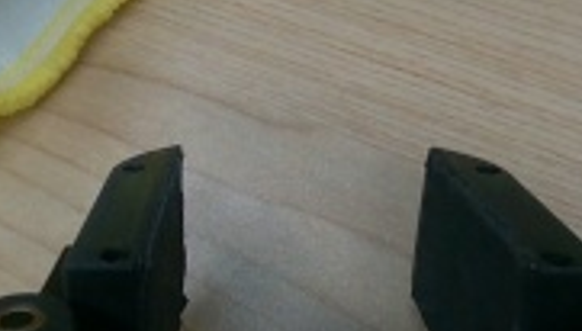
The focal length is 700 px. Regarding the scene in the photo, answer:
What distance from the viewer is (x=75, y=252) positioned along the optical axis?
0.235 feet

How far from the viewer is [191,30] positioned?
0.143m

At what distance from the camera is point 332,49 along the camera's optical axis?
0.457 feet

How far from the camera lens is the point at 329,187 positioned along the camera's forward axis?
0.404ft

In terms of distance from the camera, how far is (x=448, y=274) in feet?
0.280

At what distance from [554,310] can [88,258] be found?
0.046 m

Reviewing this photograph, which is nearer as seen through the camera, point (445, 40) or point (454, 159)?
point (454, 159)

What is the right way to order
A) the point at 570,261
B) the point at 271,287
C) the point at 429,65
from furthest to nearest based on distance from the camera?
the point at 429,65, the point at 271,287, the point at 570,261

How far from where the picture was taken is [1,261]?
11.7 cm

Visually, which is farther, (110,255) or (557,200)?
(557,200)

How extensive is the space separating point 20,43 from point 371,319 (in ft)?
0.296

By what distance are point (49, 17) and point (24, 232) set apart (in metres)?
0.051

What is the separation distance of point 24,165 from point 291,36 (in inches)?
2.27

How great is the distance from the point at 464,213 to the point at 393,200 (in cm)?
4.1

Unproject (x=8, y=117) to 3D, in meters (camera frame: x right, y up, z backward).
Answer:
(-0.055, 0.009, -0.133)

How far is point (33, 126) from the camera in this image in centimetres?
13.2

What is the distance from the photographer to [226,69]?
0.137 m

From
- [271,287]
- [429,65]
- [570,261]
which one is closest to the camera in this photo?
[570,261]

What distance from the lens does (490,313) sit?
74 mm

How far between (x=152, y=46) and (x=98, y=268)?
80mm

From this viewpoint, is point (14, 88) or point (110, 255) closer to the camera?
point (110, 255)

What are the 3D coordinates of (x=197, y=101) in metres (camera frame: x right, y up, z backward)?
(-0.018, 0.012, -0.134)

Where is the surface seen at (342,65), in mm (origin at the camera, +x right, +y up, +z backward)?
(10, 19, -137)
